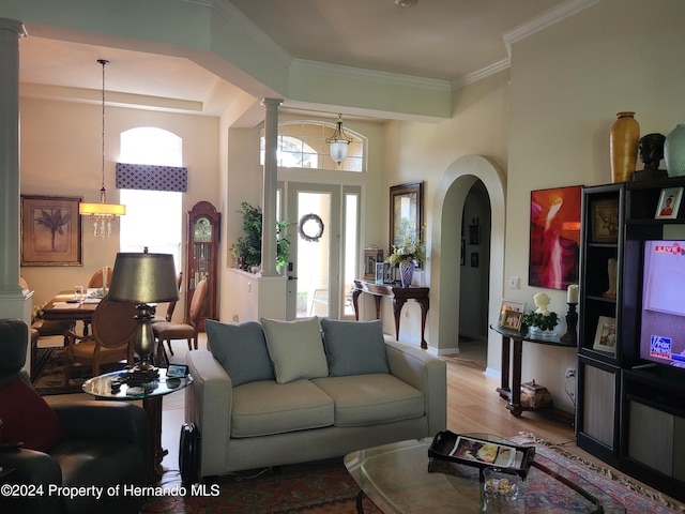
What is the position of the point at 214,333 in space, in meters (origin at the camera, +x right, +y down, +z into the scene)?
(-0.86, 0.52, 3.51)

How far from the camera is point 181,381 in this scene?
3029mm

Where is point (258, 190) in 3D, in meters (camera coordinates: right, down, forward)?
(-1.24, -0.99, 7.67)

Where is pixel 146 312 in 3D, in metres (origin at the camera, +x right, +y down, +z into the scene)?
(-1.14, 0.32, 3.01)

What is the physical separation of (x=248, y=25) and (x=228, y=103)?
2493 millimetres

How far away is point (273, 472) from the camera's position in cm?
320

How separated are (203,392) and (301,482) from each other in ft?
2.63

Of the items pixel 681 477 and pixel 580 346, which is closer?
pixel 681 477

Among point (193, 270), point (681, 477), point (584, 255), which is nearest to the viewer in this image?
point (681, 477)

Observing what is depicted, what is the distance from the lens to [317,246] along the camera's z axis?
796 centimetres

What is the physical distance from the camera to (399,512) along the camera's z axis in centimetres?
203

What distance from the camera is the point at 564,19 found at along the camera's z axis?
14.4 feet

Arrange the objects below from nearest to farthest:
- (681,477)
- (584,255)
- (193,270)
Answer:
1. (681,477)
2. (584,255)
3. (193,270)

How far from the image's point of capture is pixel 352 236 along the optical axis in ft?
26.9

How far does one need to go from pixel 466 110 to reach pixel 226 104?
324 cm

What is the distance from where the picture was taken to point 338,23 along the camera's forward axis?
4.66 metres

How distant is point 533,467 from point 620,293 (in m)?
1.53

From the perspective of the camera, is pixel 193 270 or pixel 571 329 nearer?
pixel 571 329

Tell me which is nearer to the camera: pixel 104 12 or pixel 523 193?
pixel 104 12

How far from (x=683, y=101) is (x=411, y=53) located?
2.70 metres

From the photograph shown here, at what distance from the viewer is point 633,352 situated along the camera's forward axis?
11.0 ft

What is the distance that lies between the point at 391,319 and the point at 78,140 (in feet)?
16.9

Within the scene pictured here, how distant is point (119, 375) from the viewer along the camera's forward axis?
3113 mm
